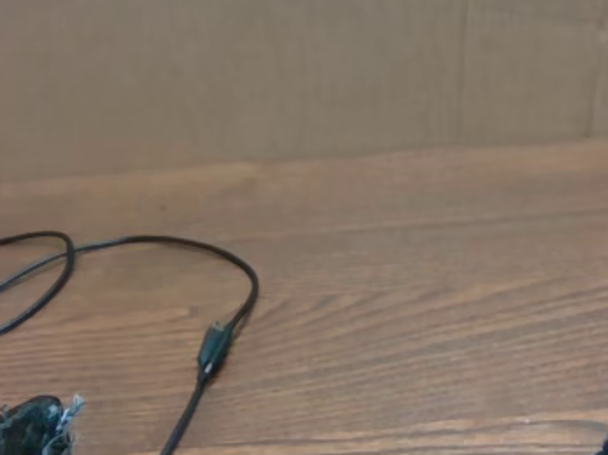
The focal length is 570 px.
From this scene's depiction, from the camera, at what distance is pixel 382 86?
59.3cm

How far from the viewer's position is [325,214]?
20.11 inches

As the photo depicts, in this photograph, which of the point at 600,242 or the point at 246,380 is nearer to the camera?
the point at 246,380

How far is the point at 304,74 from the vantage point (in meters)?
0.589

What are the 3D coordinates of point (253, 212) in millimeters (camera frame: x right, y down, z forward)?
(-45, -13, 523)

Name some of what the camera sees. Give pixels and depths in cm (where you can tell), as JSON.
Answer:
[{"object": "cable", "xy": [214, 349]}, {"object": "plain beige wall", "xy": [319, 20], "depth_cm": 56.4}]

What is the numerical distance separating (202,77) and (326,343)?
1.132ft

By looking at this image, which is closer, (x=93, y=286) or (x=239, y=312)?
(x=239, y=312)

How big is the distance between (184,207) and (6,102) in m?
0.232

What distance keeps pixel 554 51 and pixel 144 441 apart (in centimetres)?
52.6

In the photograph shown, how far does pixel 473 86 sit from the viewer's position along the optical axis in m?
0.590

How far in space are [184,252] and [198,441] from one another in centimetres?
19.8

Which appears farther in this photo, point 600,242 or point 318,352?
point 600,242

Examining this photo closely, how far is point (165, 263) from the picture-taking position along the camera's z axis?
0.462m

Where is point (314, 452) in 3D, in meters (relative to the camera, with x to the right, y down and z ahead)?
(0.006, 0.115, 0.291)

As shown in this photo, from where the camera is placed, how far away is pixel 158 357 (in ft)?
1.203

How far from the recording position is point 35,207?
575 millimetres

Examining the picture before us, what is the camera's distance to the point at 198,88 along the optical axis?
0.598 m
